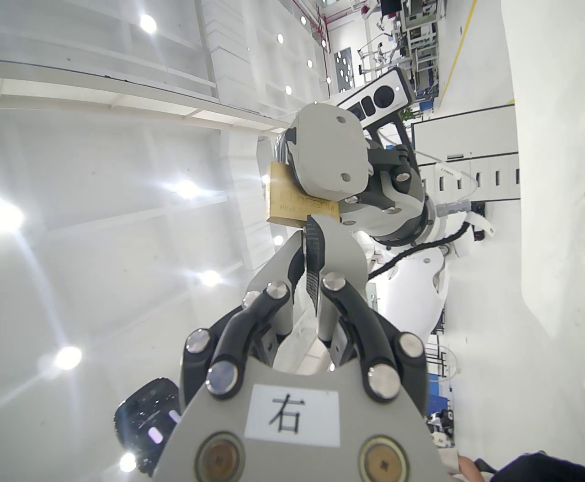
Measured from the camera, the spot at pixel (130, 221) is 262 centimeters away.
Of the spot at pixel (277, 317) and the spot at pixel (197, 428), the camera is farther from the spot at pixel (277, 317).
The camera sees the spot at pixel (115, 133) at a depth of 263 centimeters.
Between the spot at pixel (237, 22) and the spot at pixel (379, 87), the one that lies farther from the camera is the spot at pixel (237, 22).
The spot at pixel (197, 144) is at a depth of 373 centimeters.
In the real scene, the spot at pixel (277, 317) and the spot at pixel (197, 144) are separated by 428 centimeters, point to point.
